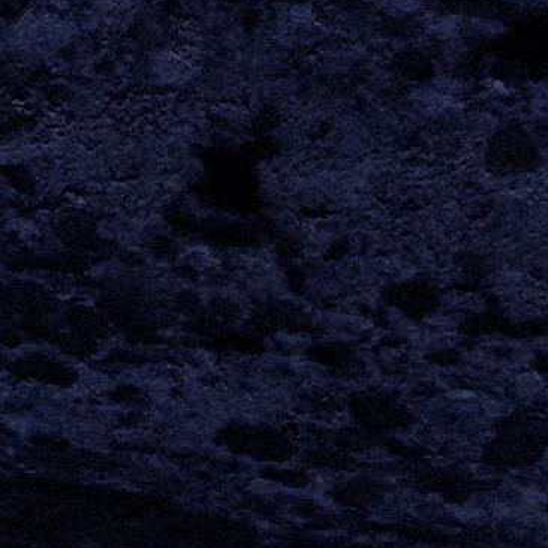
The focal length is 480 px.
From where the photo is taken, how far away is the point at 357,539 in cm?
203

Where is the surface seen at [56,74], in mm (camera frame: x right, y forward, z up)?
(-703, 1534, 643)

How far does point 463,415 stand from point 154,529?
1.41 metres

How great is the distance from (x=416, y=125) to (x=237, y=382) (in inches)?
43.4

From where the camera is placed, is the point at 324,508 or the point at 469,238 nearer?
the point at 469,238

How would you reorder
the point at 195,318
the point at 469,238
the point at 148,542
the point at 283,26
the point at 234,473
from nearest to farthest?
the point at 283,26
the point at 469,238
the point at 195,318
the point at 234,473
the point at 148,542

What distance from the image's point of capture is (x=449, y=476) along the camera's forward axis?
1897 mm

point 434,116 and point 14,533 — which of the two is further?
point 14,533

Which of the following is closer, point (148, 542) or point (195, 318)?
point (195, 318)

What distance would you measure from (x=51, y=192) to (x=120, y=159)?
284 mm

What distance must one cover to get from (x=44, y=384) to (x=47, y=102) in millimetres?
1071

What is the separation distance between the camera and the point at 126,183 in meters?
1.62

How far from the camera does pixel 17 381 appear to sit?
1900 mm

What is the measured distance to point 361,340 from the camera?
1732mm

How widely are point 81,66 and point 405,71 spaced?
3.30 feet

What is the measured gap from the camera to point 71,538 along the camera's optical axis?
84.9 inches

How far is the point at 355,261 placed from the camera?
1.64 meters

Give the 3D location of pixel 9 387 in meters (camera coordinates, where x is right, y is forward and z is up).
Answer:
(-1.07, 1.91, -0.46)

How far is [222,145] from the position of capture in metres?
1.55

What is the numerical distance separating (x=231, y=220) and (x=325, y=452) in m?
1.00

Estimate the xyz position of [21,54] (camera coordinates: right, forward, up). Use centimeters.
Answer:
(-81, 153, 70)

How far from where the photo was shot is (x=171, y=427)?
192cm

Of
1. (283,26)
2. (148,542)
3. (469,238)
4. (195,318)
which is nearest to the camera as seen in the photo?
(283,26)
